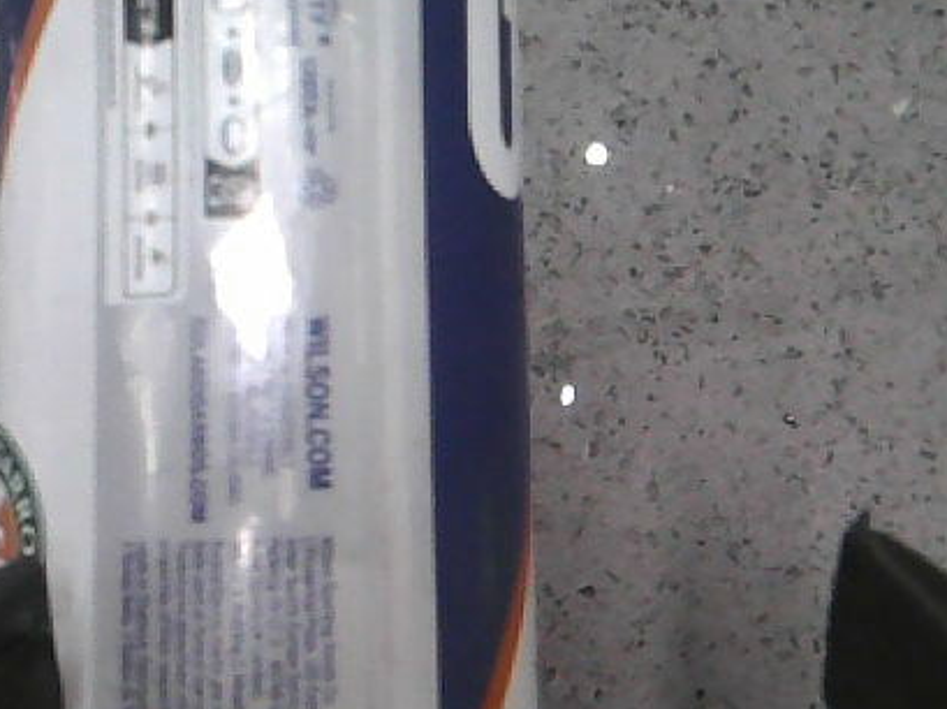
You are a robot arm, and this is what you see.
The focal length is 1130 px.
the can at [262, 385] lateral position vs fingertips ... 1.7 cm left
